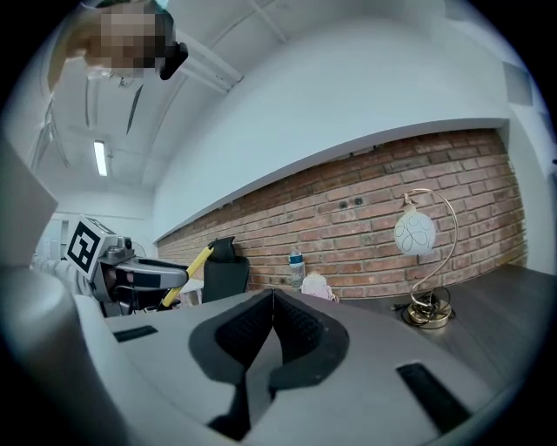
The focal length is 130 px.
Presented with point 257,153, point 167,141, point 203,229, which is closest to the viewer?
point 257,153

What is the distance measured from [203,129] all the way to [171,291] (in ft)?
5.819

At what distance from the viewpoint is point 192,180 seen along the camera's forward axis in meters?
1.192

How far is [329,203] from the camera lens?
60.8cm

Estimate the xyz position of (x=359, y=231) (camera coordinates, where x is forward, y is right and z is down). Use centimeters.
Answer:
(52.6, 37.2, 2.6)

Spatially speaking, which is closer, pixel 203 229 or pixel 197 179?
pixel 197 179

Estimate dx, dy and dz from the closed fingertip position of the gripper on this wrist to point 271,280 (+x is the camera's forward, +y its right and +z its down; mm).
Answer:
(654, -19, 283)

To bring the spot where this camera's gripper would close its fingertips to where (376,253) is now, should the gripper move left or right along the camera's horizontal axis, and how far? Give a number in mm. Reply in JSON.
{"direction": "right", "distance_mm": 439}

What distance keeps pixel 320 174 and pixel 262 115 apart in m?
0.555

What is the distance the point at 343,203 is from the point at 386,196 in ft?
0.653

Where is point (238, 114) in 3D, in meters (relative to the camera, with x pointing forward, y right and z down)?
(0.848, -0.299, -0.889)

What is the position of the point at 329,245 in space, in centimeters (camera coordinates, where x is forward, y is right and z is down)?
(59.8, 25.4, 9.5)

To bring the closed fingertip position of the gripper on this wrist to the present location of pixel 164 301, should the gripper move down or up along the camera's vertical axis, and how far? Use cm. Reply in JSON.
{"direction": "down", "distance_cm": 6.7}

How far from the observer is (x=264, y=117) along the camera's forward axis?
691mm

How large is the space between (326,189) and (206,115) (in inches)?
69.74

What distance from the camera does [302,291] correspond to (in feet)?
1.605

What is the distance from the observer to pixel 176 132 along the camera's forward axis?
5.408 ft

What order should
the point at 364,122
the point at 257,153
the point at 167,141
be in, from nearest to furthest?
1. the point at 364,122
2. the point at 257,153
3. the point at 167,141

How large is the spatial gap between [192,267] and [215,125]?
4.808 feet

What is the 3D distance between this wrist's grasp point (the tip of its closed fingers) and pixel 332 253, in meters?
0.558

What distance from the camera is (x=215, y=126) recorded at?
3.444 ft

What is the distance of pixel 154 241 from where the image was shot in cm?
246.0

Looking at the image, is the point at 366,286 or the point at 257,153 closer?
the point at 366,286

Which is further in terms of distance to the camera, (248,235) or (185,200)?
(185,200)

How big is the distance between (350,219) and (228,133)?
1065mm

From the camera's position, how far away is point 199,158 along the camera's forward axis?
3.793 ft

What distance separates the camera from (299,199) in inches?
27.33
